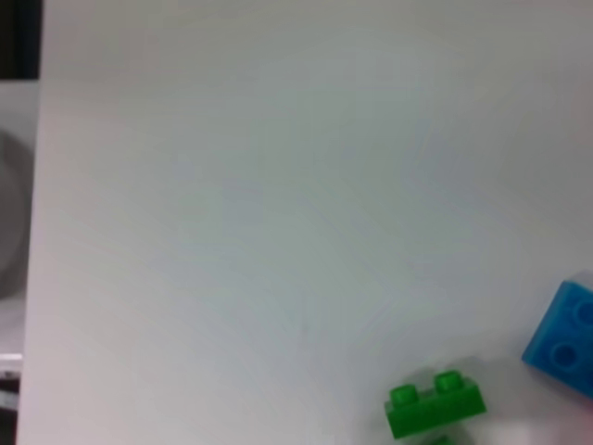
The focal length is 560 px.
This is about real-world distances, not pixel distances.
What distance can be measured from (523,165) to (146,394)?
0.15 meters

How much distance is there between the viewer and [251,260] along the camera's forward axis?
0.20 meters

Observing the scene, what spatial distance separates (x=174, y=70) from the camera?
21.2cm

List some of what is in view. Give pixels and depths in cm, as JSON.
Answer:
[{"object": "green block", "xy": [435, 403], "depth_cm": 17.9}, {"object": "blue block", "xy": [564, 338], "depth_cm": 18.1}]

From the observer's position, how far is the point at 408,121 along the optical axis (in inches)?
7.96

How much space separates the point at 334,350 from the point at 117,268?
0.09m

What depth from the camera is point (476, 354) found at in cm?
19.3

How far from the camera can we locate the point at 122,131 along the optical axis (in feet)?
0.69

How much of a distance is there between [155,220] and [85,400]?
69mm

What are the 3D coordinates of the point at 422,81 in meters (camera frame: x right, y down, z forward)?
(0.043, -0.052, 0.203)

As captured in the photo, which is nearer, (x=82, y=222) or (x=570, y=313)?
(x=570, y=313)

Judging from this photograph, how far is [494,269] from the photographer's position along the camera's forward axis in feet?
0.64

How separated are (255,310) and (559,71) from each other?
13.6cm

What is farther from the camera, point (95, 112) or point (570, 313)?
point (95, 112)

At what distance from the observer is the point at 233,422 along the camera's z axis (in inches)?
7.77

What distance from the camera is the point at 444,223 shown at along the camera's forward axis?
19.8 centimetres

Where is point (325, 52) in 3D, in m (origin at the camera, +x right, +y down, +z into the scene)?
(0.009, -0.064, 0.207)
